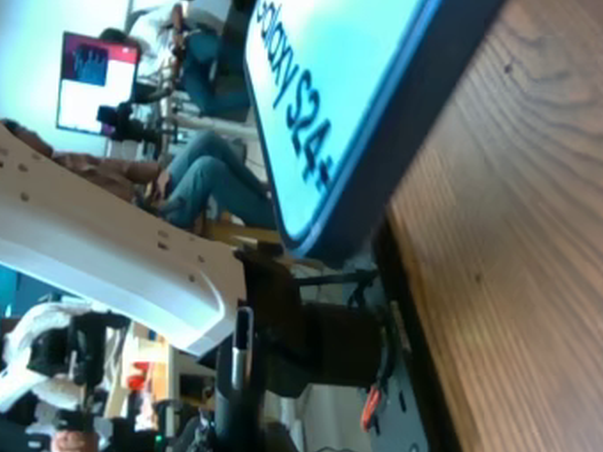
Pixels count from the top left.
Q: How much farther from the viewer is the surface at (160, 39) than the surface at (587, 410) in m?
A: 3.3 m
Q: What's the range from the camera to the surface at (219, 201) in m?
A: 2.0 m
Q: How far is the surface at (587, 410) to the surface at (162, 6) in m?
A: 3.8 m
Q: Please report the distance between the lens and the surface at (169, 282). [m]
A: 0.3 m
Q: Which one's further back, the surface at (139, 350) or the surface at (46, 105)?
A: the surface at (46, 105)
Q: Determine whether the surface at (162, 6) is located at a distance greater than 1.9 m from the camera. Write 1 for yes and 0 for no.
A: 1
Q: How far do you reckon the surface at (46, 105) is from the surface at (219, 201) in m?
A: 2.2 m
